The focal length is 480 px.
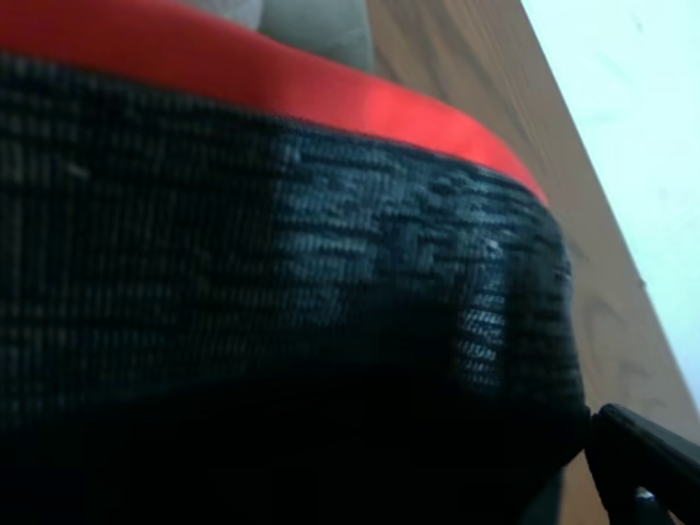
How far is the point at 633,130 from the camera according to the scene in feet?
1.121

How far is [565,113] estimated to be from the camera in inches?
13.75

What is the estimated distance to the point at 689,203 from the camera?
0.373 m

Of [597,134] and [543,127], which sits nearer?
[543,127]

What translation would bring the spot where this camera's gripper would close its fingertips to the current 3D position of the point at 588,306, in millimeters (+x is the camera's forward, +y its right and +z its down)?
(292, 196, 3)

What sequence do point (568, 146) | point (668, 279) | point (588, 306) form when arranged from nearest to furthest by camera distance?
point (568, 146)
point (588, 306)
point (668, 279)

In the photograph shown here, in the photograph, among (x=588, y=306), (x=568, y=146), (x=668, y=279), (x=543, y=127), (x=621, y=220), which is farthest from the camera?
(x=668, y=279)

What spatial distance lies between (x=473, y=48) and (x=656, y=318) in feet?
1.385

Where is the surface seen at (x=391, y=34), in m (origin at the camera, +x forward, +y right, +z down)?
(0.221, 0.020, -0.107)

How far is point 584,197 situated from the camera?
1.232 ft

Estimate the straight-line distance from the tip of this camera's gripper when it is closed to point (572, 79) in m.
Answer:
0.328

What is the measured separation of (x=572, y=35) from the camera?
0.306m

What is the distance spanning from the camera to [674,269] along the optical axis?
443 millimetres

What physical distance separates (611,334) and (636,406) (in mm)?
115

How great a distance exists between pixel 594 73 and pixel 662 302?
11.76 inches

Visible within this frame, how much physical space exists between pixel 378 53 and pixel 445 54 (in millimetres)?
54

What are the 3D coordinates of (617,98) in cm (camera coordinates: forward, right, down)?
(32.7, 19.0, -11.7)

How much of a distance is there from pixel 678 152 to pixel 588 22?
0.408 ft

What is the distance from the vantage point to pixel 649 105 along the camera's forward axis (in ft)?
1.050

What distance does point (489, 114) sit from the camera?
0.915ft

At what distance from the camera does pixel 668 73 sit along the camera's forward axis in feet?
0.973

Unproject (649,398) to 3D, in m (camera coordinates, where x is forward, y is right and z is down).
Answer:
(0.512, 0.335, 0.152)

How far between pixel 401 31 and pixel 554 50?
155mm

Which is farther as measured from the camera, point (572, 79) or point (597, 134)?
point (597, 134)
